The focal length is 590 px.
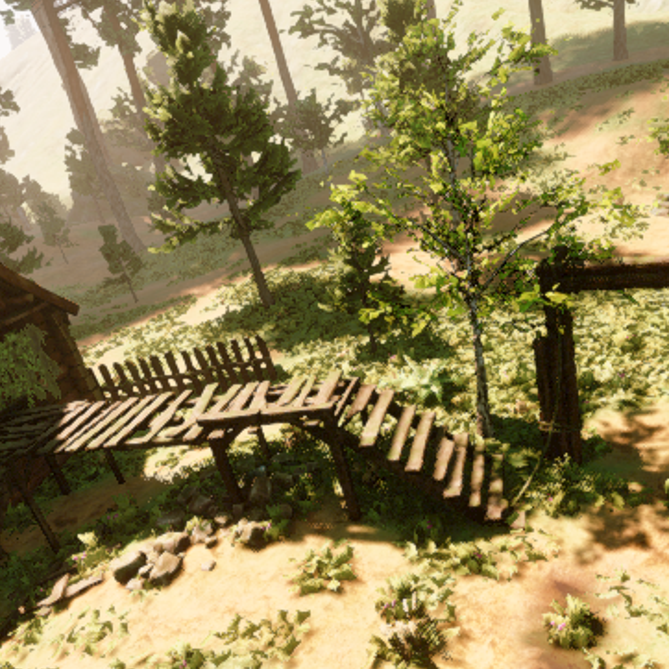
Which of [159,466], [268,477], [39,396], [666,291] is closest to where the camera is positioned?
[268,477]

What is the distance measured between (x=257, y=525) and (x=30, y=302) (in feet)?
29.6

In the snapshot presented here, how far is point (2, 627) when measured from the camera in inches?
362

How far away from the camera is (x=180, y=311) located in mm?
23066

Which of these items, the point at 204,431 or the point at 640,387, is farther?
the point at 640,387

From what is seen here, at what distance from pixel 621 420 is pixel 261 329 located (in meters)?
11.4

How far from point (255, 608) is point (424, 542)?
258cm

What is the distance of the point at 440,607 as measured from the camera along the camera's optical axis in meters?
7.43

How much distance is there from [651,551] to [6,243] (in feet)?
86.8

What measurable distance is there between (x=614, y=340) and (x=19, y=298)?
1386 cm

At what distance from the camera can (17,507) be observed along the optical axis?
1328cm

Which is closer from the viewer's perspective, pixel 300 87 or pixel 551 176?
pixel 551 176

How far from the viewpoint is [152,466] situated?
1310 cm

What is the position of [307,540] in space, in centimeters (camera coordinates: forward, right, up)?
(895, -40, -325)

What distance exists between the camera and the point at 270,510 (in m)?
9.23

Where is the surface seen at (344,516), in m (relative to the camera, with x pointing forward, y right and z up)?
(9.31, 0.18, -2.99)

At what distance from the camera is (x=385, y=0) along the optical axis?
24955mm

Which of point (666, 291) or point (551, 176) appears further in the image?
point (551, 176)

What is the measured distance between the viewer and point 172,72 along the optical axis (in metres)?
17.4

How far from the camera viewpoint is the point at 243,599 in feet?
26.7

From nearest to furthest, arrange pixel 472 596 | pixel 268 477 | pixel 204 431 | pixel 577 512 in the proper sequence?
1. pixel 472 596
2. pixel 577 512
3. pixel 204 431
4. pixel 268 477

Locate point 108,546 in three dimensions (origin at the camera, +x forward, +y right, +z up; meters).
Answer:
(10.18, -3.92, -3.73)

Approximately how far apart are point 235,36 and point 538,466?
2796 inches
